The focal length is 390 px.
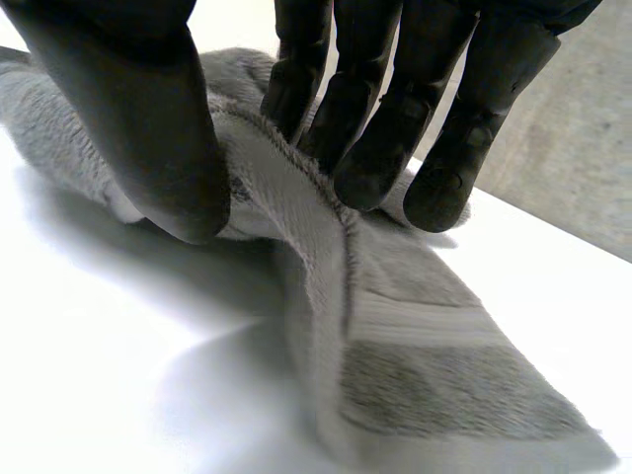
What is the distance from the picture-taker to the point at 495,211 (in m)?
0.566

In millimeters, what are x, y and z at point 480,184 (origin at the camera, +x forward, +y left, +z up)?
(650, -281, 83)

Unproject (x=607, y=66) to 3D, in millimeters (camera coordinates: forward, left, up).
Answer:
(519, -398, 225)

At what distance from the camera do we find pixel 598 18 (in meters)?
0.520

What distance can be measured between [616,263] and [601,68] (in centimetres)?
26.4

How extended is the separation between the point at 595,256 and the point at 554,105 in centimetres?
22.6

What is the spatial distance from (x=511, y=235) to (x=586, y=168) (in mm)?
167

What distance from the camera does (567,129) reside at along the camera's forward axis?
559 millimetres

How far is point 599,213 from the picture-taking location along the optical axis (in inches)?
21.48

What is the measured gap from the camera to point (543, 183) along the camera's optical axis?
1.928 feet

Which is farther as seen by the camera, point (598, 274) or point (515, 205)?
point (515, 205)

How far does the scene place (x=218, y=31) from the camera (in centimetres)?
76.8

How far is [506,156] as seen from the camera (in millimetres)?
618

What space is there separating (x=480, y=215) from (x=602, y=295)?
174 millimetres

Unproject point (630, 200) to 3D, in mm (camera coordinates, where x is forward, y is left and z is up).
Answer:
(521, -430, 44)

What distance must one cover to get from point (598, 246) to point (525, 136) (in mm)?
191

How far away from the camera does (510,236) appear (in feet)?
1.647

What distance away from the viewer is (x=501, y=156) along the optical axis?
2.046 ft

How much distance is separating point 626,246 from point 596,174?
0.107m
